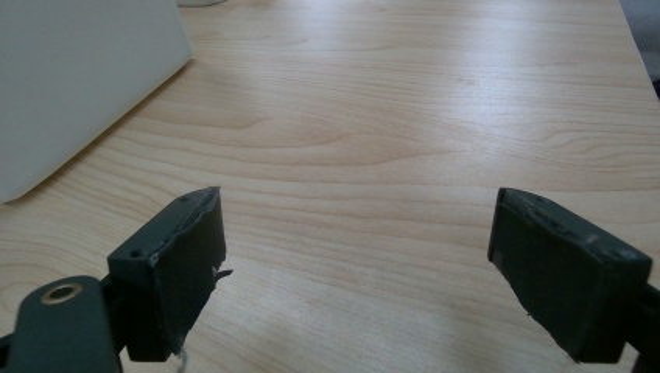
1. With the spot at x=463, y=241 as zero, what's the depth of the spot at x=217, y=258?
about -4.4 centimetres
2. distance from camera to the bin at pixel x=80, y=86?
about 18.0 centimetres
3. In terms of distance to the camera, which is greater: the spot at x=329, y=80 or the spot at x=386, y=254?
the spot at x=329, y=80
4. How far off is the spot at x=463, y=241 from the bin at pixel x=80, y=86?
about 20.7 centimetres
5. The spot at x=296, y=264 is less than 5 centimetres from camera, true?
nope
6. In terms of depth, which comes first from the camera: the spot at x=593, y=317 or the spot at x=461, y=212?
the spot at x=593, y=317
